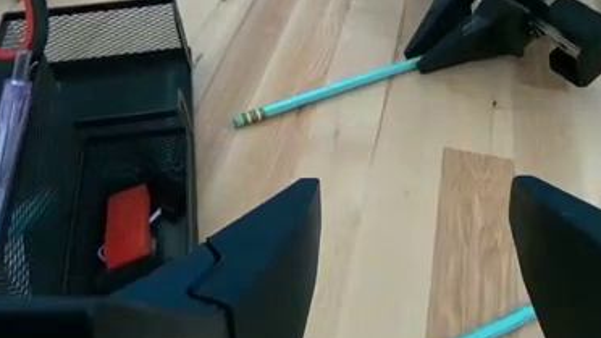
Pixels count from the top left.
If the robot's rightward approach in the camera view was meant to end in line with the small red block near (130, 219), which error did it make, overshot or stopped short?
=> overshot
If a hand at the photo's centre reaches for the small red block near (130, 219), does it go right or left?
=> left
